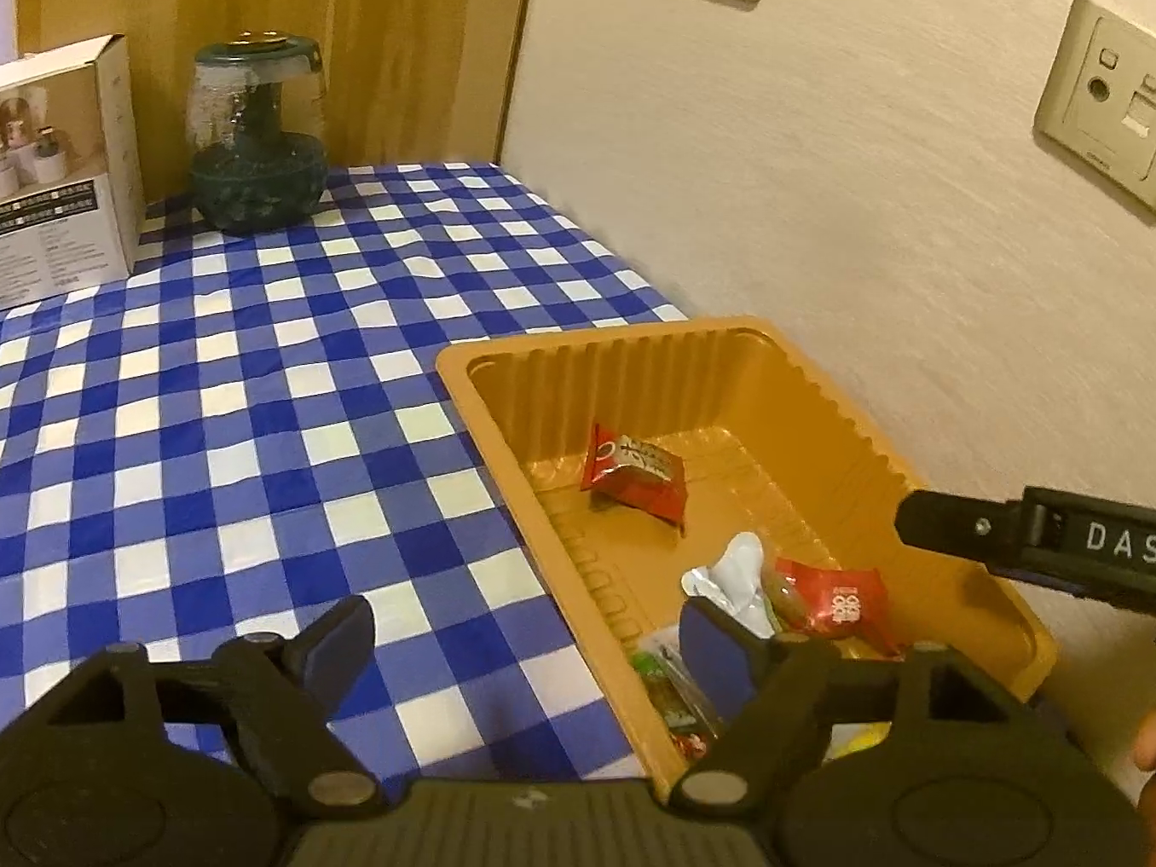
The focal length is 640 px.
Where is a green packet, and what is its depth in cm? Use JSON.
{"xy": [666, 680], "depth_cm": 24.2}
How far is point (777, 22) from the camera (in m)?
0.33
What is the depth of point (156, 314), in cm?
39.5
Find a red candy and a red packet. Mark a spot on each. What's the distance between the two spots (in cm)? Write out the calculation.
Red candy: pixel (832, 599), depth ≈ 27.2 cm
Red packet: pixel (636, 476), depth ≈ 31.5 cm
Gap across the image ≈ 10.8 cm
Depth gap = 31.5 - 27.2 = 4.3 cm
Distance = √(gap across the image² + depth gap²) = √(10.8² + 4.3²) = 11.6 cm
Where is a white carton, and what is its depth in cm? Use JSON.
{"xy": [48, 177], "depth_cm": 33.3}
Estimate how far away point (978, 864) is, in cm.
3.9
